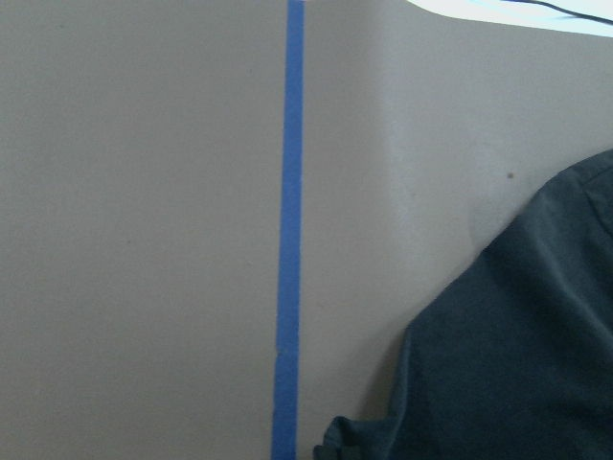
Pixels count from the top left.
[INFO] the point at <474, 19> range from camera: 293 millimetres
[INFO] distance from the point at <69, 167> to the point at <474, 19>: 262 millimetres
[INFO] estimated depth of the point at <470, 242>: 227 millimetres
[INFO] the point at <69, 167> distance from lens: 215 millimetres
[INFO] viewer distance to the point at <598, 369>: 200 millimetres
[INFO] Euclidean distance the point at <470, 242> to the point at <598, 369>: 79 millimetres
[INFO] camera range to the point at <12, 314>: 186 millimetres
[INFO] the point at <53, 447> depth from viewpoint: 169 millimetres
